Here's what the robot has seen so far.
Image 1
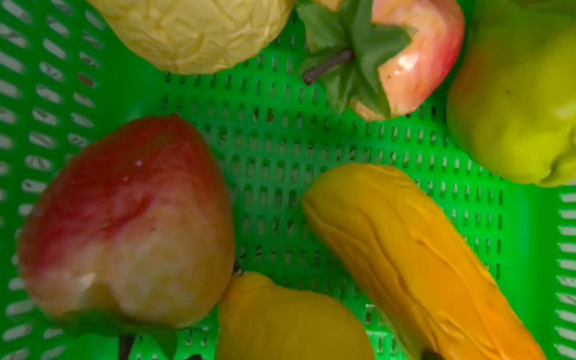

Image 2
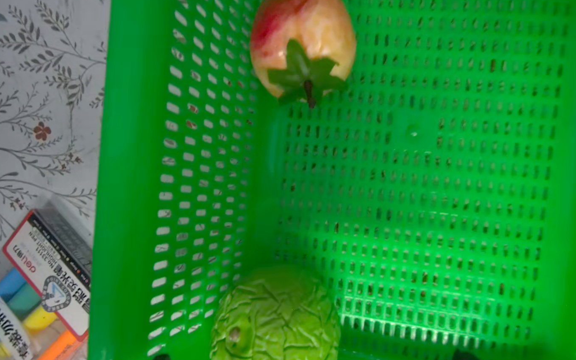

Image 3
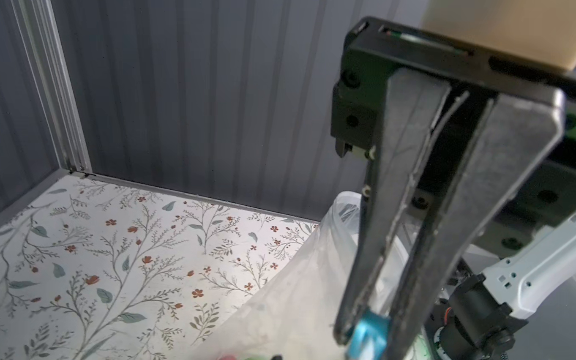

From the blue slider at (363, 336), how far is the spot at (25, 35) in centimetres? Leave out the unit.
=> 69.0
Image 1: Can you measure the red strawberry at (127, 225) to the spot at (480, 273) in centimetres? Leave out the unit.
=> 11.2
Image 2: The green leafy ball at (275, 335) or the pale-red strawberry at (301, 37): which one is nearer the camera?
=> green leafy ball
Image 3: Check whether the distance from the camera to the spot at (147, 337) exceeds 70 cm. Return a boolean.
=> false
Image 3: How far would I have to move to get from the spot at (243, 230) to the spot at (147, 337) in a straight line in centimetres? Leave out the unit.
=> 24.0
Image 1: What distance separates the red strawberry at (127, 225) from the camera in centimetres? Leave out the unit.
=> 7.9
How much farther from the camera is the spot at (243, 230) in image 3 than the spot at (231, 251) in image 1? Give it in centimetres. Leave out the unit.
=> 47.8
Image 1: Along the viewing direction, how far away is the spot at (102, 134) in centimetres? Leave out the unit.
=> 12.0
